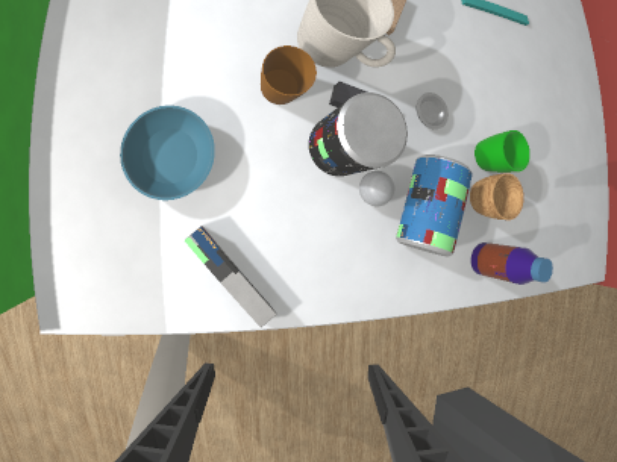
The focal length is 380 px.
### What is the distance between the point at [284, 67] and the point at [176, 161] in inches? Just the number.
7

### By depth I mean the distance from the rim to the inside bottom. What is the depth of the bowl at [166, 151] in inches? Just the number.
1

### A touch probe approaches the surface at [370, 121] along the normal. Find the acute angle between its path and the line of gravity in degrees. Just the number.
0

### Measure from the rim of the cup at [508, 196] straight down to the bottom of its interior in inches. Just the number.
2

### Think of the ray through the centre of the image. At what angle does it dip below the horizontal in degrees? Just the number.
75

